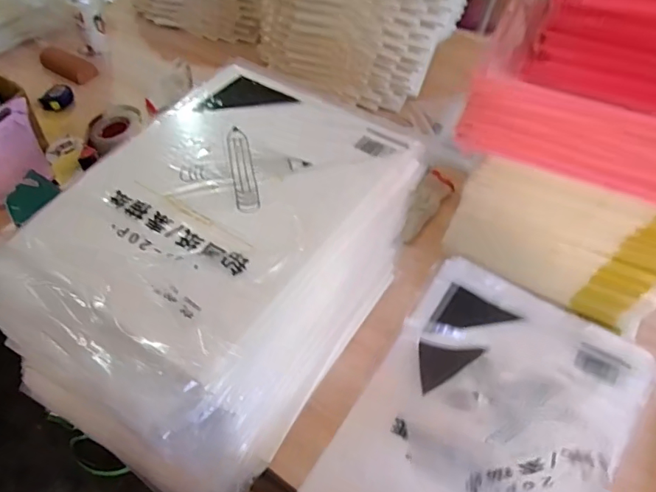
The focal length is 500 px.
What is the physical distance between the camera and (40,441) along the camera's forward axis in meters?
1.25

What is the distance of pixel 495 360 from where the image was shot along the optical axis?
0.78m

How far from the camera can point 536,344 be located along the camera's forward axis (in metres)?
0.82

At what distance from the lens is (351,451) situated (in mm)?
686

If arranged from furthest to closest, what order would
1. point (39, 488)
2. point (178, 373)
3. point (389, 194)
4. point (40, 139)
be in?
point (39, 488), point (40, 139), point (389, 194), point (178, 373)

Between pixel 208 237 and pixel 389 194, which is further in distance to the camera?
pixel 389 194

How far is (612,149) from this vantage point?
0.70 metres

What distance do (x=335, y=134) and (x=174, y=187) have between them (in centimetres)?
21.5

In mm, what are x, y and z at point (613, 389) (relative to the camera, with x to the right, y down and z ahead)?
(395, 208, 779)

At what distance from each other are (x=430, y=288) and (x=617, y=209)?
26.7 cm

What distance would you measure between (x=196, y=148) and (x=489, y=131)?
0.39m

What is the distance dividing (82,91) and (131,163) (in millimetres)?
718

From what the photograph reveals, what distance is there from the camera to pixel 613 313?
0.83 m

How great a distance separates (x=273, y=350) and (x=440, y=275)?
0.43 m

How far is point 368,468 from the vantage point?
0.68 m

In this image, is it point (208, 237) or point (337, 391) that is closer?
point (208, 237)

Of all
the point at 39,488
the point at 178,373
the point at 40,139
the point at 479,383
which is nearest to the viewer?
the point at 178,373

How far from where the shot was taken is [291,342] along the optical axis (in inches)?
22.26

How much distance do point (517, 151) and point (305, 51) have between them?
1.922ft

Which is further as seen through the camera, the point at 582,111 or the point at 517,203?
the point at 517,203

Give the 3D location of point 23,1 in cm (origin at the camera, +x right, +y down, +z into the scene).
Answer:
(-74.6, -59.5, 118.5)

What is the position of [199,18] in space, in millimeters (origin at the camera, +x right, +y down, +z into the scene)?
(-335, -570, 1308)

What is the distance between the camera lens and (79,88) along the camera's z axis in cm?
116.3
